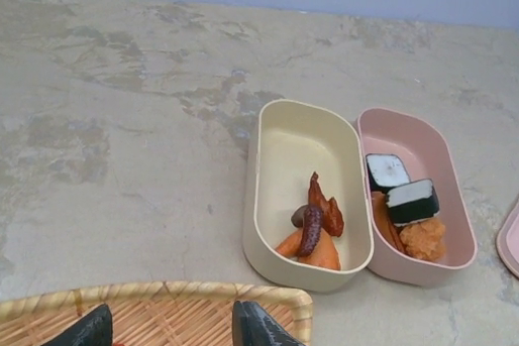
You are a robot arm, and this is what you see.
Q1. What's the distance between the gripper's fingertips and the single woven basket at (192, 330)? Answer in millimeters. Leave out the unit.
A1. 154

Q2. From this vantage point, how far off is the cream box at (298, 158)? Answer in millimeters. Leave out the unit.
A2. 442

Q3. So is the cream box at (298, 158) left of the fingers, or right of them?
A3. right

Q4. Is the gap between the fingertips and the pink box at (419, 142) smaller than 200 mm? Return a boolean.
A4. false

